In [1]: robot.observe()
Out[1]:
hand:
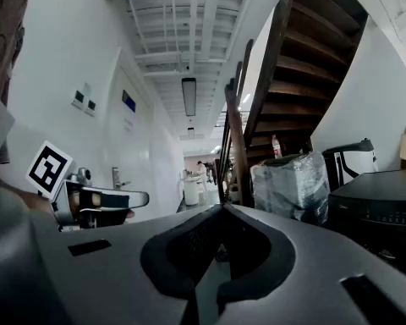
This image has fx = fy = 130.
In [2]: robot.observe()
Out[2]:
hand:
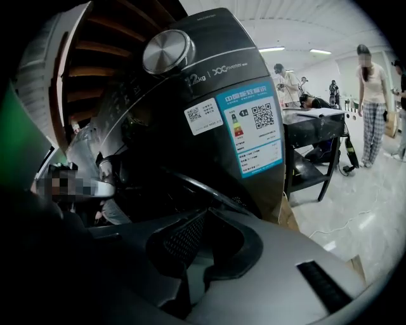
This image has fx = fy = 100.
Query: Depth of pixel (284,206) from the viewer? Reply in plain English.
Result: The depth is 1.8ft.
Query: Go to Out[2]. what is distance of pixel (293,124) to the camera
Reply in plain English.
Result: 1.3ft from the camera.
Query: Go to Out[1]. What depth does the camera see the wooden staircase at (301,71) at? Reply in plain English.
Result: The depth is 2.8ft.
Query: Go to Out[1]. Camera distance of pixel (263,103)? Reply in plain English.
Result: Maybe 3.8ft.
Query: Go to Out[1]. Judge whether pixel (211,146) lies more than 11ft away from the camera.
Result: Yes.
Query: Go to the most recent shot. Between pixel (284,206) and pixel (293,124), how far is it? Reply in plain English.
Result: Best guess: 1.8ft.
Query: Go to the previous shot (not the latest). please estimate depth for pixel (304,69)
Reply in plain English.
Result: It's 2.8ft away.
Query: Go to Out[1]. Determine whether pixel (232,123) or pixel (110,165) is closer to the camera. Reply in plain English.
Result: Pixel (110,165) is closer.
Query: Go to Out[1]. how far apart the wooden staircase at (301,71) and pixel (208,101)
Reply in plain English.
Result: Looks like 7.2ft.
